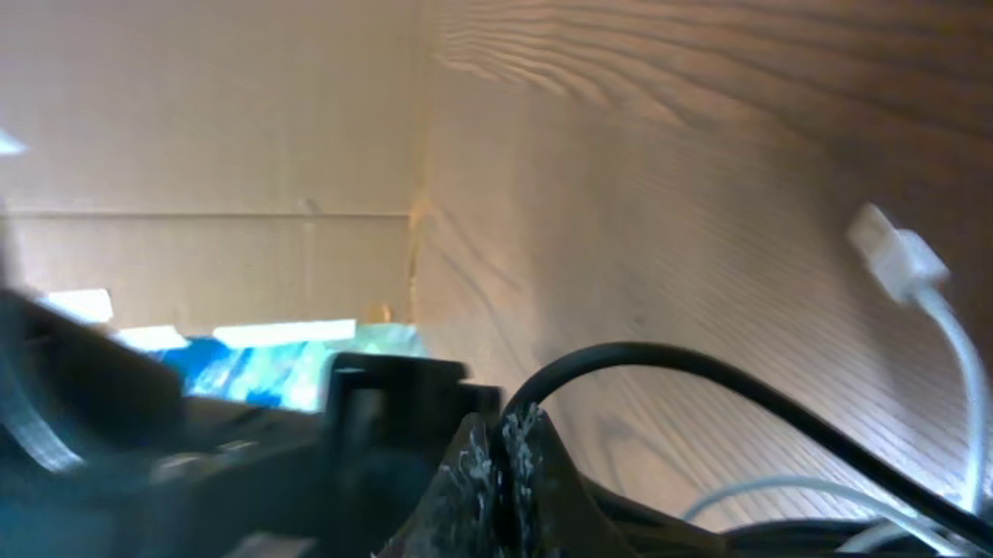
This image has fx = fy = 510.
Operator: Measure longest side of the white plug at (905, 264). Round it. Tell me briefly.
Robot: Estimated 0.03 meters.
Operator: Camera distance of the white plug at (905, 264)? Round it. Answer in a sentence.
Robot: I'd say 0.18 meters.
